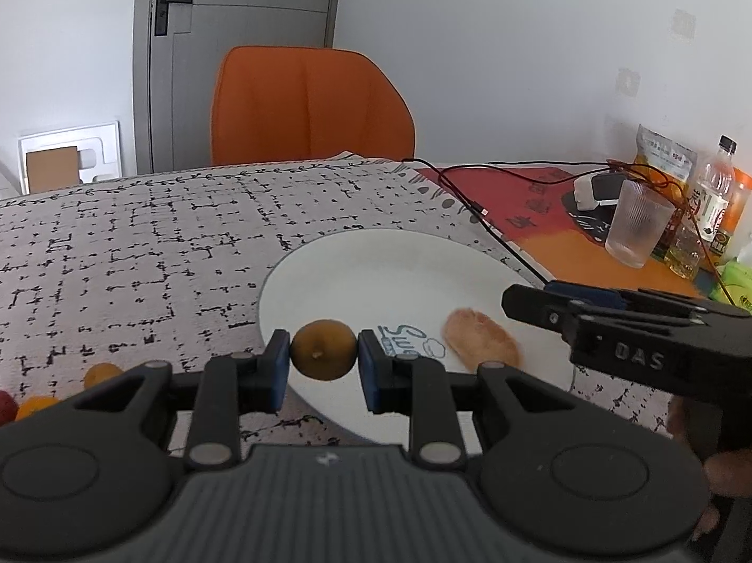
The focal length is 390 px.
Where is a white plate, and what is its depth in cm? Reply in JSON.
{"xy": [383, 274], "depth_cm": 30.4}
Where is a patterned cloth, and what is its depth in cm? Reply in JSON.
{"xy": [119, 253], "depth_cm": 30.7}
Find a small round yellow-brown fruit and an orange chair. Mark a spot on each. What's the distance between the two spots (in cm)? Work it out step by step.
Small round yellow-brown fruit: at (323, 353), depth: about 13.6 cm
Orange chair: at (309, 105), depth: about 80.5 cm
Offset across the image: about 34.1 cm
Depth offset = 80.5 - 13.6 = 66.9 cm
Straight-line distance = sqrt(offset across the image^2 + depth offset^2) = sqrt(34.1^2 + 66.9^2) = 75.1 cm
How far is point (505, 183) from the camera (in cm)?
61.6
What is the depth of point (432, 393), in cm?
8.2
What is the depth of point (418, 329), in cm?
27.0
